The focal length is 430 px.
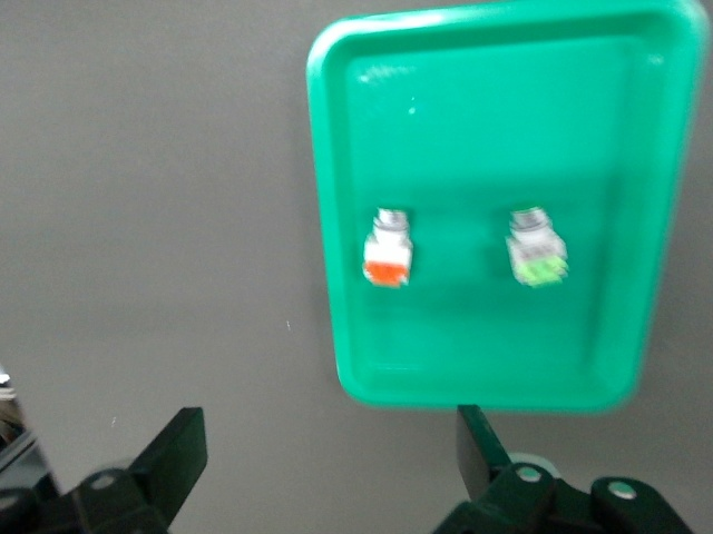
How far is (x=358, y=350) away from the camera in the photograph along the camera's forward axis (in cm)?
41.1

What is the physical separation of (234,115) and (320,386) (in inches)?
10.80

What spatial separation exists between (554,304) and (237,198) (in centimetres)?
29.6

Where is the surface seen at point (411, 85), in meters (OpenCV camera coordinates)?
(0.040, -0.143, 0.330)

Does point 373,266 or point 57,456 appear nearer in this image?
point 373,266

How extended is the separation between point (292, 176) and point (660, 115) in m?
0.277

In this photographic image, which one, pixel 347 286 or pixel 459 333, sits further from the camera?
pixel 459 333

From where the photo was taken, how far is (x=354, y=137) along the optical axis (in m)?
0.350

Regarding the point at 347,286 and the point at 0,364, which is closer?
the point at 347,286

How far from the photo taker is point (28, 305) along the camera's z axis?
1.516 ft

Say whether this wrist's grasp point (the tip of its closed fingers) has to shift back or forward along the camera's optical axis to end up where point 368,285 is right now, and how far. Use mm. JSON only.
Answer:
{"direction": "forward", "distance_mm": 232}

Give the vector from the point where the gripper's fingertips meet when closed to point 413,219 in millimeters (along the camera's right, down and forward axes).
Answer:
(57, -107, 206)

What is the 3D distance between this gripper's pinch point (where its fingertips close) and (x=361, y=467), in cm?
36.0

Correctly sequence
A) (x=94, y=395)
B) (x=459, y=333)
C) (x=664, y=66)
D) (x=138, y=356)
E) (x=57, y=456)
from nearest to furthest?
(x=664, y=66)
(x=459, y=333)
(x=138, y=356)
(x=94, y=395)
(x=57, y=456)

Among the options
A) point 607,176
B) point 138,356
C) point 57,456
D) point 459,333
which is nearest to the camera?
point 607,176

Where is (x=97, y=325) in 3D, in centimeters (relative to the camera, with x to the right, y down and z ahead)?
(-28.1, 5.8, 45.9)

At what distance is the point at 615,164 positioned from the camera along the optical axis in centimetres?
33.2

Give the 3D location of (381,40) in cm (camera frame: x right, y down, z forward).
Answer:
(1.6, -16.7, 31.0)

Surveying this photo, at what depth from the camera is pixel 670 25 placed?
0.277 metres

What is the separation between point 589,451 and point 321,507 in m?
0.311

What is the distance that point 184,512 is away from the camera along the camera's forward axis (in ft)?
1.832

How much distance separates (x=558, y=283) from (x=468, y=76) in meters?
0.189

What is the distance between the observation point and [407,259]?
35.7 centimetres

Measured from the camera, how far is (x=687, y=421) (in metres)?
0.409

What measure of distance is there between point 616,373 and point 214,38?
43.4 cm

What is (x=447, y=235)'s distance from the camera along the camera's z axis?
0.372m

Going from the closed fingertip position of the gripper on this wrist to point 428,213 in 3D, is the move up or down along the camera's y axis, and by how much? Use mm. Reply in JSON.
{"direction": "up", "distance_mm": 112}
